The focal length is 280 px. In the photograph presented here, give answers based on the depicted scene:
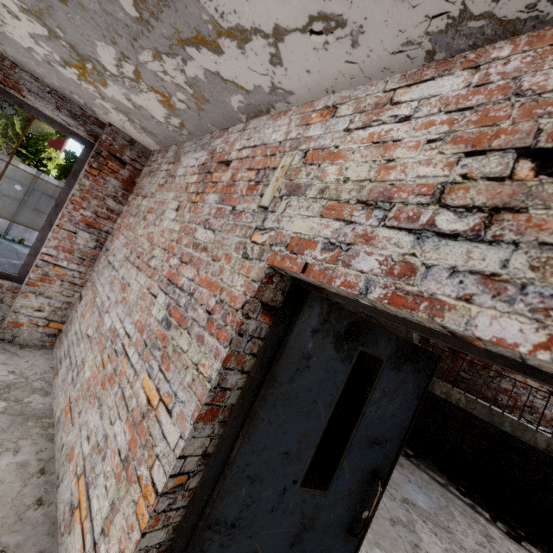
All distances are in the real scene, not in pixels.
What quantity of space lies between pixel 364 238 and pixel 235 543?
1773 mm

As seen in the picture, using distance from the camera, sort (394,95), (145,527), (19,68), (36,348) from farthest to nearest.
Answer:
1. (36,348)
2. (19,68)
3. (145,527)
4. (394,95)

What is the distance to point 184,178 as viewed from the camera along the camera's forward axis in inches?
106

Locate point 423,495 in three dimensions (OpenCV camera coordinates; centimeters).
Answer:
(254, 377, 476)

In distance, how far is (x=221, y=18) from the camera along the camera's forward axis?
1377mm

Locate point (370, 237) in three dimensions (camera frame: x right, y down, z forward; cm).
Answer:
(35, -15, 103)

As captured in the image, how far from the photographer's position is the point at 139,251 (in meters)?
2.82

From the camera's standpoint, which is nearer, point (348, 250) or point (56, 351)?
point (348, 250)

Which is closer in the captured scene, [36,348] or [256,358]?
[256,358]

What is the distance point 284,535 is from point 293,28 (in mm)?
2689

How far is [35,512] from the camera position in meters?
1.92

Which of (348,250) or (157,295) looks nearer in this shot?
(348,250)

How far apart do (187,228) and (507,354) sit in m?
2.07

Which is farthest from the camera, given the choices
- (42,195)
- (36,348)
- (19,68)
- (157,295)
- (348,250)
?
(42,195)

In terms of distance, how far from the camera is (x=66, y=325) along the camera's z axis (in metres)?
3.82

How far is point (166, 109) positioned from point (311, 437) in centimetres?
297

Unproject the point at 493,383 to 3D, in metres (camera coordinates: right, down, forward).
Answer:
(5.89, 2.89, 7.49)

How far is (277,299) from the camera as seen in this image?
147cm

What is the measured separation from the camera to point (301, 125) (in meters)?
1.62

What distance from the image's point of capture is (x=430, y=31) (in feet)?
3.36

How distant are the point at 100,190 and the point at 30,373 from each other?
2.45 m

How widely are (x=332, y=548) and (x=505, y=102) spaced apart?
2505 mm

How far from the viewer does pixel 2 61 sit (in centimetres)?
313
